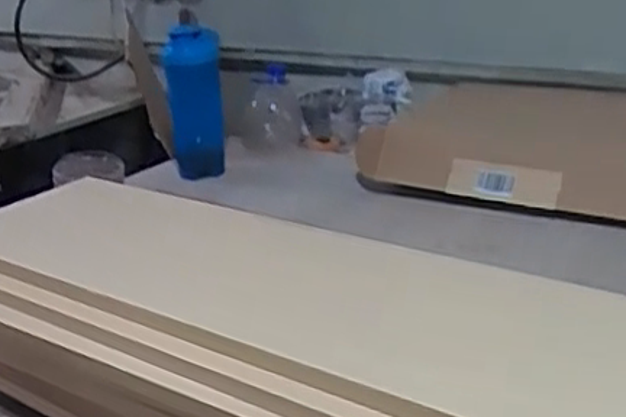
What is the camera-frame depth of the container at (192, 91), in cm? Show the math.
Edges: (188, 23), (197, 179)
Physical size across the line of sight ≈ 24.9 cm
Size in pixels = sqrt((197 - 188)^2 + (179 - 23)^2) = 156 px
Focal length ≈ 880 px
Depth = focal length * physical size / size in pixels = 880 * 24.9 / 156 = 140.5 cm
